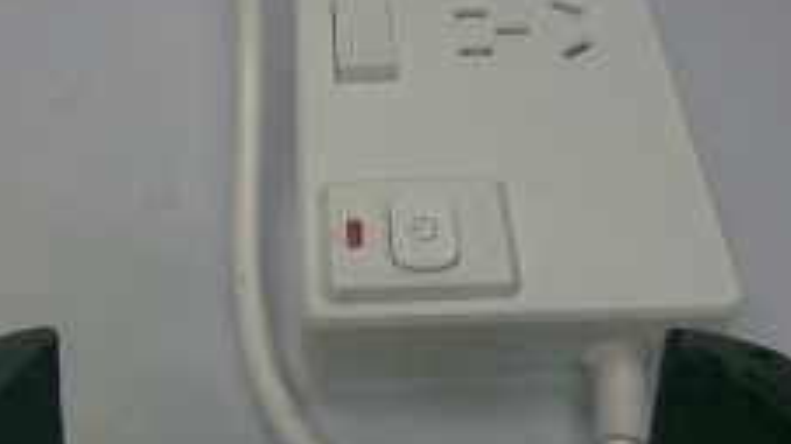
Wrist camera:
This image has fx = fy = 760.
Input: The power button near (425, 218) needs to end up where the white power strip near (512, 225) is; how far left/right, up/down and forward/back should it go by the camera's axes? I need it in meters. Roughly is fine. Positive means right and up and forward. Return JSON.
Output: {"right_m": 0.02, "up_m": 0.00, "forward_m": 0.00}
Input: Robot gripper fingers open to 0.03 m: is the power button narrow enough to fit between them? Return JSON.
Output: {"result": true}
